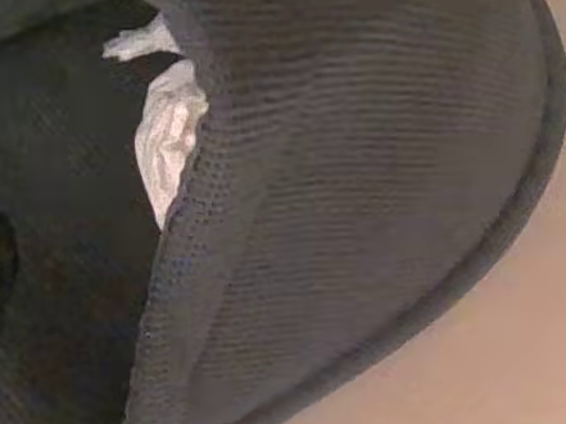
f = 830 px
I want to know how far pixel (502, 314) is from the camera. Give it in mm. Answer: 231 mm.
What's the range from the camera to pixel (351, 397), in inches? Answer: 8.0 in.
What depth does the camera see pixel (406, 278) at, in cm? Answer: 20.1 cm.
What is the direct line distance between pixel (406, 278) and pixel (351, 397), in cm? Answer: 3.3 cm.
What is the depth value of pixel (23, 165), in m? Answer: 0.182 m.
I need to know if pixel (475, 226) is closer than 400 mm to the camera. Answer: Yes.
